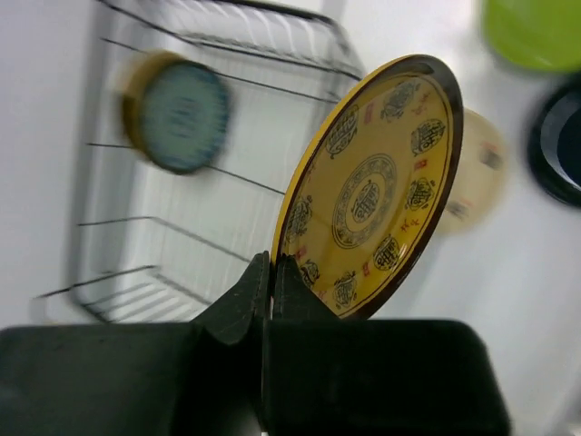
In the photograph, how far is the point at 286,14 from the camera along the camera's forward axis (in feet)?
1.102

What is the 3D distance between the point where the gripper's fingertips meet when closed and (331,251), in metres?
0.052

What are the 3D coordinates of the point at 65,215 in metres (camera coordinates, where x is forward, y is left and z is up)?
(0.619, 0.400, 0.005)

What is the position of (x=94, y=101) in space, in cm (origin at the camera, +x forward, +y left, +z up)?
(58.7, 33.1, 19.5)

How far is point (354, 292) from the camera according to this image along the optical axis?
21.4 centimetres

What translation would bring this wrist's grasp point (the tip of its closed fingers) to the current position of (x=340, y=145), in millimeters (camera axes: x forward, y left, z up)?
(11, -28, 51)

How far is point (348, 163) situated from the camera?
172 mm

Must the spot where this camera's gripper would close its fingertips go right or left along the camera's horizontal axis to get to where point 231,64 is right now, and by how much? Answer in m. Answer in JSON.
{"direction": "left", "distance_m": 0.088}

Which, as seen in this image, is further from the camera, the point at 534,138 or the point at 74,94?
the point at 74,94

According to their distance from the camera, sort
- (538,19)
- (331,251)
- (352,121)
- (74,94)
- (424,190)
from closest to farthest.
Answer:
(352,121) < (331,251) < (424,190) < (538,19) < (74,94)

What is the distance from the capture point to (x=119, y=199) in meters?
0.686

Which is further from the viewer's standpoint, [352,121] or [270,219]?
[270,219]

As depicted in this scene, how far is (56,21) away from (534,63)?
61.3 cm

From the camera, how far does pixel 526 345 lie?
0.413 meters

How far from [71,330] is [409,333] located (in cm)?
3.2

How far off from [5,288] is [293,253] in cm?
63.8

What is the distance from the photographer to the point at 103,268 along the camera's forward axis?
720 millimetres

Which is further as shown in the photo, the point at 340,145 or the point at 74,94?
the point at 74,94

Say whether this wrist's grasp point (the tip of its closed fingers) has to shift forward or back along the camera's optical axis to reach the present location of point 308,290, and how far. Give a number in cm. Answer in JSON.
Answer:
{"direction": "back", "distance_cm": 4.8}

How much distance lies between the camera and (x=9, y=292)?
587 millimetres

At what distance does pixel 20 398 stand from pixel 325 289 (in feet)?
0.572

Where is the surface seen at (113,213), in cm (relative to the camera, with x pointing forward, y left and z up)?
(69.6, 35.6, 1.1)

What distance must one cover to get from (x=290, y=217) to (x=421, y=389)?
112 millimetres

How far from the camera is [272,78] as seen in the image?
510 millimetres

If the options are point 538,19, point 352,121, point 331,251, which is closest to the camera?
point 352,121

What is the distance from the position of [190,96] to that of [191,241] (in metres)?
0.248

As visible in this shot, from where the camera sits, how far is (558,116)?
37.2 centimetres
